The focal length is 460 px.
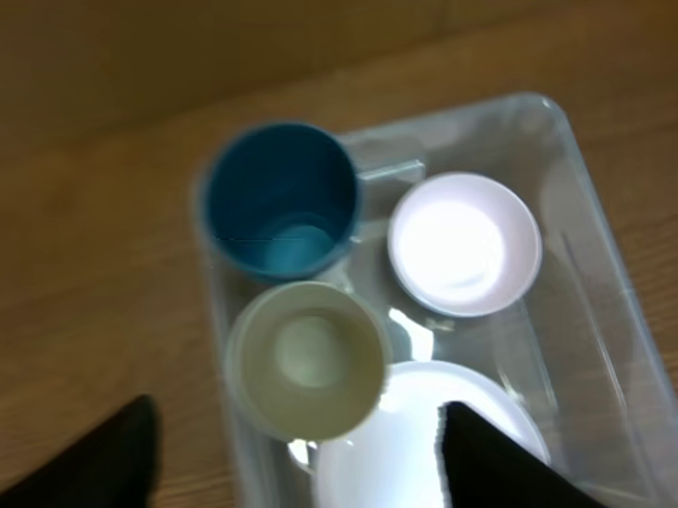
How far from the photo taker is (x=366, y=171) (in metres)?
0.37

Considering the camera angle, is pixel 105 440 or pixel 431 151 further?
pixel 431 151

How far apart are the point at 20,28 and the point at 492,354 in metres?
0.48

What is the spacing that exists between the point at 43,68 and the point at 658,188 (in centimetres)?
58.9

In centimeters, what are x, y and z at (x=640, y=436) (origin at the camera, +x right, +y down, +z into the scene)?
(20.7, 12.6, 32.9)

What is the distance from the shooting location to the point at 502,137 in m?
0.37

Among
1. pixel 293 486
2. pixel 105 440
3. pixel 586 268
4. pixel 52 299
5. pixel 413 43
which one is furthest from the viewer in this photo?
pixel 413 43

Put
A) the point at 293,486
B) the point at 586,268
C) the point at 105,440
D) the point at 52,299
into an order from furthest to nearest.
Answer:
the point at 52,299 > the point at 293,486 > the point at 586,268 > the point at 105,440

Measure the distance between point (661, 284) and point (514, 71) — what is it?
257mm

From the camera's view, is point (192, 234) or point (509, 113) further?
point (192, 234)

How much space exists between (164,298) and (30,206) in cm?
19.3

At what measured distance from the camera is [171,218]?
471 millimetres

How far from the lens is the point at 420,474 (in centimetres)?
38.6

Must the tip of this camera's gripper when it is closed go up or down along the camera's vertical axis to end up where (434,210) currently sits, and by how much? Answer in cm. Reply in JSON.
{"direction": "up", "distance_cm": 7.1}

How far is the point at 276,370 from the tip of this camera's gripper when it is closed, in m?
0.18

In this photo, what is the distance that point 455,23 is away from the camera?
496 mm

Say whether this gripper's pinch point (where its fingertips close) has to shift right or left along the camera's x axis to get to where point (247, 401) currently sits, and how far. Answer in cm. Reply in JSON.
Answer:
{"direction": "left", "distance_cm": 4.1}

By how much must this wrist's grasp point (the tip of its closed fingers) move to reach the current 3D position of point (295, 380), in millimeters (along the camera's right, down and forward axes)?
(-18, 42, 181)

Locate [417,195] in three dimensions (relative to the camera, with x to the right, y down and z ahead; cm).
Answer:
(6.6, -5.0, 39.7)

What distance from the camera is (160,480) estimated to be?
408mm

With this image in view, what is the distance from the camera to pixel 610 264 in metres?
0.32

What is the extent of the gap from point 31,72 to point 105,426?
43.7 centimetres

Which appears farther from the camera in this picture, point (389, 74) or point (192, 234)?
point (389, 74)

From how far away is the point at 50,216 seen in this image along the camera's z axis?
47.5 cm

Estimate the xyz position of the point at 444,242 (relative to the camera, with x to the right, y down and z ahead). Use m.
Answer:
(0.087, -0.010, 0.393)

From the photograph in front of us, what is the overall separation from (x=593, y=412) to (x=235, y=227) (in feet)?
1.15

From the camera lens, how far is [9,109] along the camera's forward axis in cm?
41.9
